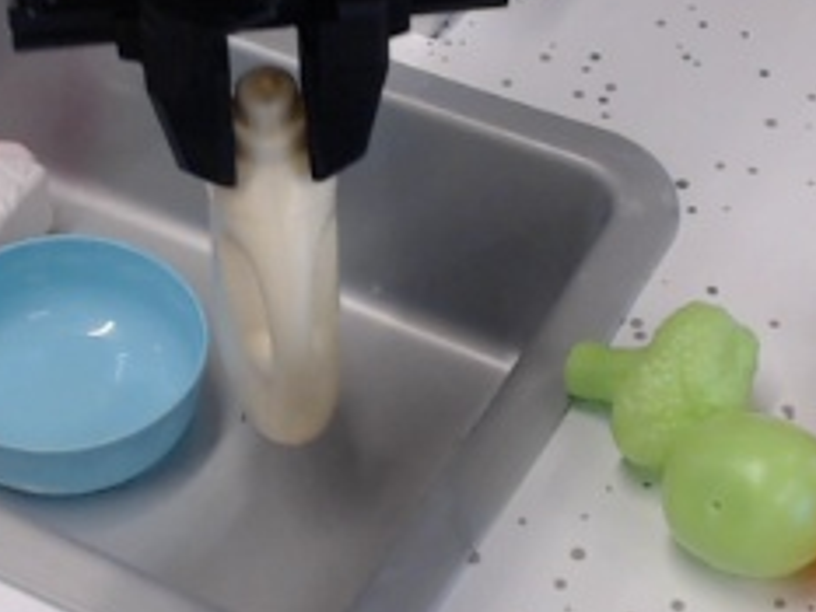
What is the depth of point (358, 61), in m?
0.425
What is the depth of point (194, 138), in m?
0.438
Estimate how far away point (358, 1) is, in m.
0.414
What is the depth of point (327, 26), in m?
0.416
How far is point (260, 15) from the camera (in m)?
0.425
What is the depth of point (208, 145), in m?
0.440
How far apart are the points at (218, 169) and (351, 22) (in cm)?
5.0
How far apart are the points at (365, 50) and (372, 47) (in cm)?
0.2
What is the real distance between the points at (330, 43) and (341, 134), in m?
0.028
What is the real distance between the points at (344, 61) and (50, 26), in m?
0.059
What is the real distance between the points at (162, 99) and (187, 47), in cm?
1.5
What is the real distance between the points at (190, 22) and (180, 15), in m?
0.004
